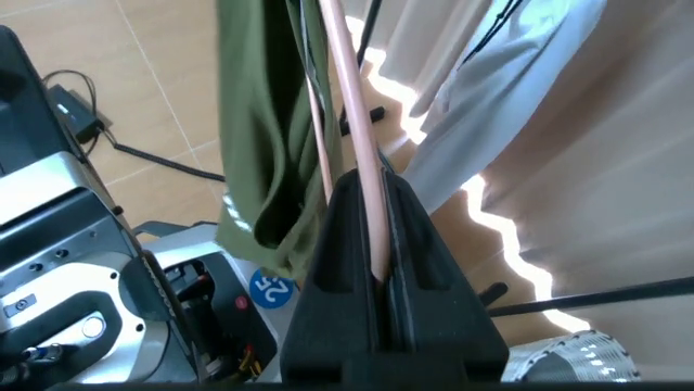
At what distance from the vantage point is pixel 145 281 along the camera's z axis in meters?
0.36

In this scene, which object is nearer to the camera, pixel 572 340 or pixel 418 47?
pixel 572 340

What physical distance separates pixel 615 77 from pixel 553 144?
22.0cm

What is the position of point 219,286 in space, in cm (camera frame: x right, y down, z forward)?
(-29.2, 20.1, 80.8)

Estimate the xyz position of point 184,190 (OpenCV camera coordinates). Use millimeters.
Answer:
(-515, -25, 1116)

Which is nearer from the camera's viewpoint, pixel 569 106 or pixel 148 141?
pixel 569 106

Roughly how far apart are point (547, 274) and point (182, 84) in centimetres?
139.1

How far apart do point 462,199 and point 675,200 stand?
22.05 inches

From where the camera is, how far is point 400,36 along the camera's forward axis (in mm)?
1196

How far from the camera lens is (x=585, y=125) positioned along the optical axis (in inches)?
30.91

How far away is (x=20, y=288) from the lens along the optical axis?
33.7 centimetres

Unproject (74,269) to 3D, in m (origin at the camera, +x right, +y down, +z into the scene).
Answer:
(-0.273, 0.071, 0.348)

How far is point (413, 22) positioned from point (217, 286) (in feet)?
3.16

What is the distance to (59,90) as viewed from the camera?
45.46 inches

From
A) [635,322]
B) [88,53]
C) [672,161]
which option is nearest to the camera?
[672,161]

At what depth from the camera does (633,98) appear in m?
0.68

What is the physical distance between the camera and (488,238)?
1.15 metres

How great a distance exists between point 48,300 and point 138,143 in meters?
0.96

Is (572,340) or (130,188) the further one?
(130,188)

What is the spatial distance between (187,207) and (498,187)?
0.99m

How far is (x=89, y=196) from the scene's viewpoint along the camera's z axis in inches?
14.50

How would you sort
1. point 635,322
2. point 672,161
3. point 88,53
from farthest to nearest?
1. point 88,53
2. point 635,322
3. point 672,161

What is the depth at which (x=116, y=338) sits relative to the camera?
0.34 m
